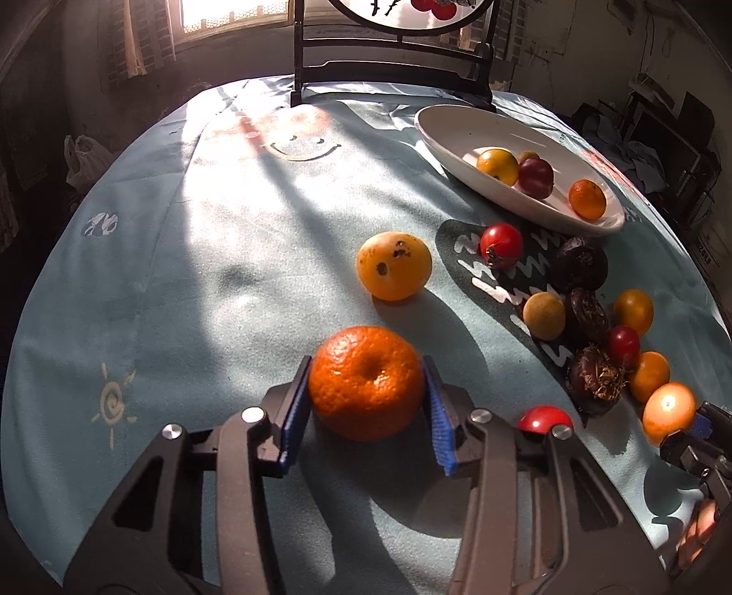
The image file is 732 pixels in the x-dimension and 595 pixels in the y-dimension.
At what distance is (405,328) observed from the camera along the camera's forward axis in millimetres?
146

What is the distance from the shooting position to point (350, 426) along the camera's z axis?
0.091 metres

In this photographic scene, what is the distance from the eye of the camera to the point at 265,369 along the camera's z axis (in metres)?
0.127

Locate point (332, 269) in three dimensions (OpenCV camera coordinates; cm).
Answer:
(-2.0, -1.2, 16.5)

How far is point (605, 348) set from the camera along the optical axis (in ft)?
0.413

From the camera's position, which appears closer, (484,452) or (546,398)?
(484,452)

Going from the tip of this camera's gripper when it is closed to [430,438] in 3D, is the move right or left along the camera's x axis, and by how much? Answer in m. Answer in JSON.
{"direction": "right", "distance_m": 0.029}

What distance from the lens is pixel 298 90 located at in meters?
0.352

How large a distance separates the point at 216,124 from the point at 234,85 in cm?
32.7

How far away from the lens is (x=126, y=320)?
0.424 ft

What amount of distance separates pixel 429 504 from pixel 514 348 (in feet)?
0.314

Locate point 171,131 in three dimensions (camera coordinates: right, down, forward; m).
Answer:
(-0.269, -0.220, 0.273)

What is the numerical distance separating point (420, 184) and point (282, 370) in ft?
0.598

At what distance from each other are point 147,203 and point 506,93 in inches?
32.85

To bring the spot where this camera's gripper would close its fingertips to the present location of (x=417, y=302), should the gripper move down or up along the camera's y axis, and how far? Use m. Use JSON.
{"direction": "up", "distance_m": 0.028}

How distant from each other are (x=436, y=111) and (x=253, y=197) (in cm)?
24.3

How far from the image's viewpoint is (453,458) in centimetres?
6.5

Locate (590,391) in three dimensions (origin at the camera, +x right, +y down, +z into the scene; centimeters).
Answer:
(12.0, 5.4, 10.7)

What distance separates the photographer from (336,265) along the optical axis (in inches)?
6.58

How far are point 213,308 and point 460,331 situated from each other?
138 mm

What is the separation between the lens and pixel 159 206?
187 millimetres

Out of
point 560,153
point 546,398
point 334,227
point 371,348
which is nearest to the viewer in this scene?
point 371,348

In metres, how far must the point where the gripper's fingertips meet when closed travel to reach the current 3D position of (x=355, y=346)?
0.036

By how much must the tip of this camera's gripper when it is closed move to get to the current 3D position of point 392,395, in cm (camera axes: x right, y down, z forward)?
(0.9, 0.1, -4.0)

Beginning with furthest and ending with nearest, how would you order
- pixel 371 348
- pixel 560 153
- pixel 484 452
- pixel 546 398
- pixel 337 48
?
1. pixel 337 48
2. pixel 560 153
3. pixel 546 398
4. pixel 371 348
5. pixel 484 452

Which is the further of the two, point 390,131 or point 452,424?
point 390,131

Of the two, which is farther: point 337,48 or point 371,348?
point 337,48
